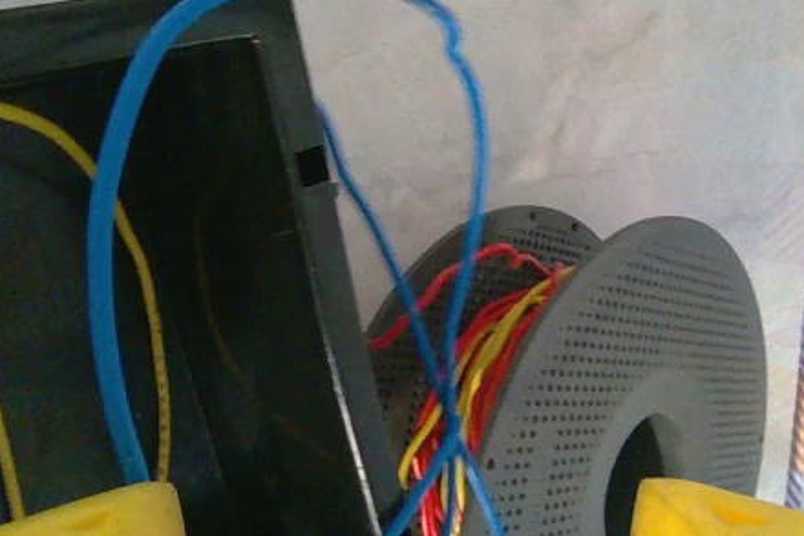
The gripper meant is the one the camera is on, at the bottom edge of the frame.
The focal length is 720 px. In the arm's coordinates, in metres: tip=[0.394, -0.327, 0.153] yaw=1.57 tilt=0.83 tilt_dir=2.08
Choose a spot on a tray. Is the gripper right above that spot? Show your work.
Tray: pixel (236, 355)
Spot straight below the gripper: (64, 359)
Error right in the picture ≈ 0.029 m
Error up in the picture ≈ 0.002 m
Picture right, in the arm's axes = (cos(yaw), sin(yaw)) = (cos(1.57), sin(1.57)) = (0.001, 1.000)
Picture up, in the arm's axes = (-sin(yaw), cos(yaw)) = (-1.000, 0.001)
Move = error right × picture right + error up × picture up = 0.029 × (0.001, 1.000) + 0.002 × (-1.000, 0.001) = (-0.002, 0.029) m
Goal = tip + move = (0.394, -0.327) + (-0.002, 0.029) = (0.392, -0.298) m
Distance to move = √((-0.002)² + 0.029²) = 0.029 m
Lined up (within 0.02 m)? 0.029 ≥ 0.02, so no
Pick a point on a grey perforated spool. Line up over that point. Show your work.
Grey perforated spool: pixel (649, 355)
Spot straight below the gripper: (64, 359)
Error right in the picture ≈ 0.171 m
Error up in the picture ≈ -0.017 m
Picture right, in the arm's axes = (cos(yaw), sin(yaw)) = (cos(1.57), sin(1.57)) = (0.001, 1.000)
Picture up, in the arm's axes = (-sin(yaw), cos(yaw)) = (-1.000, 0.001)
Move = error right × picture right + error up × picture up = 0.171 × (0.001, 1.000) + (-0.017) × (-1.000, 0.001) = (0.017, 0.171) m
Goal = tip + move = (0.394, -0.327) + (0.017, 0.171) = (0.411, -0.156) m
Distance to move = √(0.017² + 0.171²) = 0.172 m
Already lined up (within 0.02 m)? 0.172 ≥ 0.02, so no
